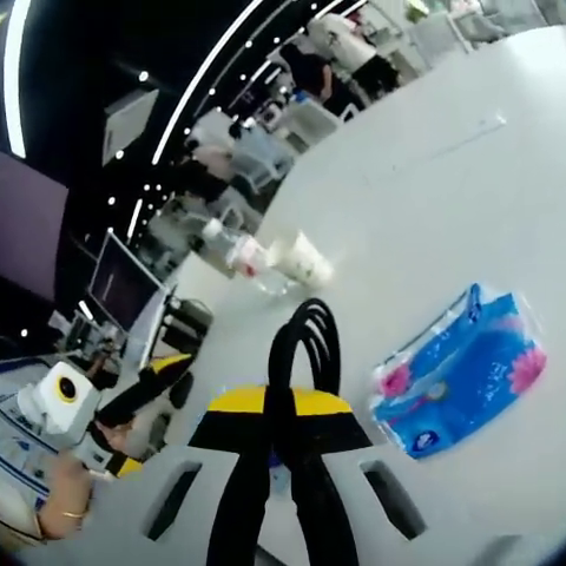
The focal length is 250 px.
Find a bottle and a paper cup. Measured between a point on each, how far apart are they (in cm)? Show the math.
Bottle: at (235, 247), depth: about 38.6 cm
Paper cup: at (293, 256), depth: about 32.8 cm
Gap in the image plane: about 8.9 cm
Depth gap = 38.6 - 32.8 = 5.8 cm
Distance = sqrt(gap in the image plane^2 + depth gap^2) = sqrt(8.9^2 + 5.8^2) = 10.6 cm
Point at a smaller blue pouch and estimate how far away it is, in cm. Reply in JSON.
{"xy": [447, 382], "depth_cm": 13.7}
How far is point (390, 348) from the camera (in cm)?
21.6
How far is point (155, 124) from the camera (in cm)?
326.5
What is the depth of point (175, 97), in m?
3.104
